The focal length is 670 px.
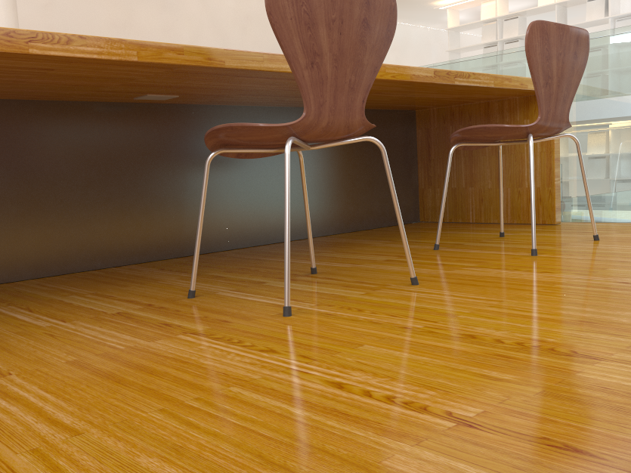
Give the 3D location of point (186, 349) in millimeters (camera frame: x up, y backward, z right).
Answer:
(-192, -1131, -219)

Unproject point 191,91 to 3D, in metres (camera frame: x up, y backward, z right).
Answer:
(0.45, -2.10, -0.39)

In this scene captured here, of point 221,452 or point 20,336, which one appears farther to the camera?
point 20,336

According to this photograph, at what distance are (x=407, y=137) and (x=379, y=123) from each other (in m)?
0.21

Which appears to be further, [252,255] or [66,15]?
[66,15]

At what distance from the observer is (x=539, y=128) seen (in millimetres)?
2100

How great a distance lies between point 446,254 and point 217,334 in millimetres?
1103

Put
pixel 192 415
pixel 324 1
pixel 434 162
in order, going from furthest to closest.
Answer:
pixel 434 162 → pixel 324 1 → pixel 192 415

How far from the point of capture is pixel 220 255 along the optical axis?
247 cm

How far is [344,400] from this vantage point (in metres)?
0.84

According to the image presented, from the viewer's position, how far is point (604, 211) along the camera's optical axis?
285 cm

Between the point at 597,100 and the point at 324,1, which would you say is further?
the point at 597,100

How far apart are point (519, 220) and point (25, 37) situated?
224cm

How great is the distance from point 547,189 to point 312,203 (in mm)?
1006

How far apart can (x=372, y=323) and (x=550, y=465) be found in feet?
2.06

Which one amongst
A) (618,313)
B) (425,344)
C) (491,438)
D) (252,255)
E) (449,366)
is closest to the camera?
(491,438)

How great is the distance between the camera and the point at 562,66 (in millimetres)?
2087

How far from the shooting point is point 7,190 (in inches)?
80.1

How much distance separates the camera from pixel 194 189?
249 cm

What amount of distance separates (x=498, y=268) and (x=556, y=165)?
1.24 meters

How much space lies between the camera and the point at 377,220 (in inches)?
125

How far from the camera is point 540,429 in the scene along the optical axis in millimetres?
717

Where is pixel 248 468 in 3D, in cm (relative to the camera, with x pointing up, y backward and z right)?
(-23, -66, -7)
